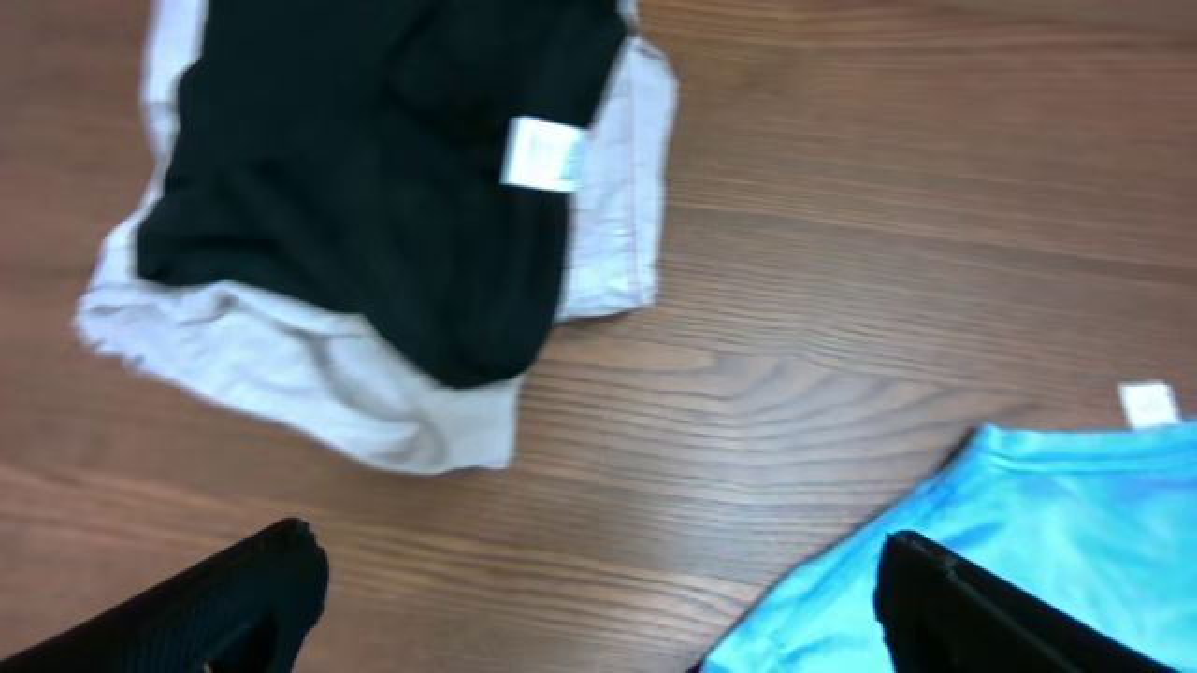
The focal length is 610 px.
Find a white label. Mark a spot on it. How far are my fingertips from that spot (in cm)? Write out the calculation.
Where the fingertips would meet: at (593, 553), depth ≈ 9.5 cm
White label: at (547, 143), depth ≈ 24.1 cm
Ahead = object depth - fingertip depth = 24.1 - 9.5 = 14.6 cm
Right of the fingertips ≈ -2.0 cm
Down from the fingertips ≈ -11.1 cm
Total distance = √(ahead² + right² + down²) = √(14.6² + (-2.0)² + (-11.1)²) = 18.4 cm
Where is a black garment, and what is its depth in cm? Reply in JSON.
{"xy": [339, 204], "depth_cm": 25.6}
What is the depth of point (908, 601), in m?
0.087
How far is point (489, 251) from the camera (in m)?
0.256
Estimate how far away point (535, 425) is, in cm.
34.1
